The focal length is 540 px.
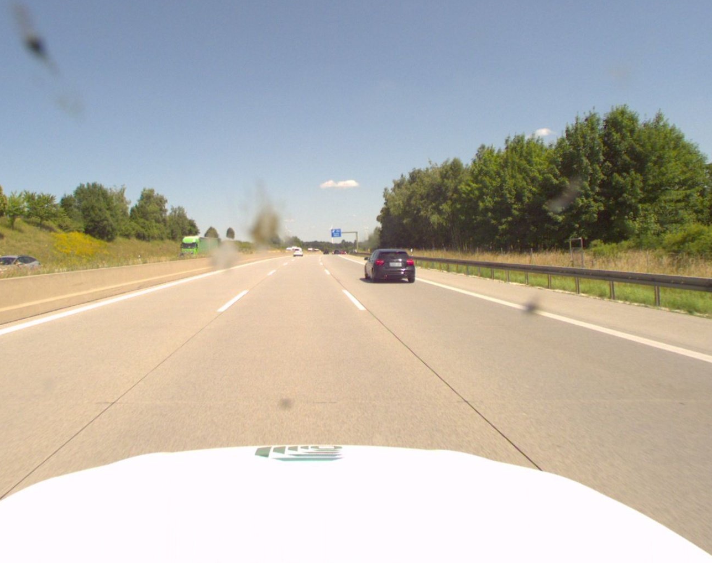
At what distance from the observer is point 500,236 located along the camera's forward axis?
165ft

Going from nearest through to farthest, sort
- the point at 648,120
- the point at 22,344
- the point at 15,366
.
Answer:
the point at 15,366, the point at 22,344, the point at 648,120

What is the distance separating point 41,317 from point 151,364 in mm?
6411

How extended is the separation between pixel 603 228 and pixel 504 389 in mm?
39994

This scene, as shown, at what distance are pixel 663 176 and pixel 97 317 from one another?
43.2 meters

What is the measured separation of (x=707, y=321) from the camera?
11.5 meters

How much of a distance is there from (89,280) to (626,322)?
13736 mm

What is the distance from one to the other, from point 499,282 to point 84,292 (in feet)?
51.5

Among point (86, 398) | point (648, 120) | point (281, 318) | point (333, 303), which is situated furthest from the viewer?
point (648, 120)

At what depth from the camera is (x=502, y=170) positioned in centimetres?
5138

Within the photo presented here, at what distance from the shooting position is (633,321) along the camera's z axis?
11531 millimetres

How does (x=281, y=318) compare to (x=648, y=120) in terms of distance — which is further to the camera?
(x=648, y=120)

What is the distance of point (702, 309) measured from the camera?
13.8m

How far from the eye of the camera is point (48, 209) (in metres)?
71.0

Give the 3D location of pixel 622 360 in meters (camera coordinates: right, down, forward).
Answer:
(3.41, 0.99, 7.59)

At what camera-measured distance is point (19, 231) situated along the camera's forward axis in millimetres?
65637

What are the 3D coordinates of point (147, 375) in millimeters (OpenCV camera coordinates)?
(-2525, 1104, 6252)

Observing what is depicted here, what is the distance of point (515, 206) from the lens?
161 feet

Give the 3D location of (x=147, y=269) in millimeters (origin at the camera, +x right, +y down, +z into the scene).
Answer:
(-8634, -484, 21164)

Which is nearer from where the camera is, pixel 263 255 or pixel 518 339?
pixel 518 339

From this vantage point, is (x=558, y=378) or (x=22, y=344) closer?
(x=558, y=378)

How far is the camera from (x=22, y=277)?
1176 centimetres

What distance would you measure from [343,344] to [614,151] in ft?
133
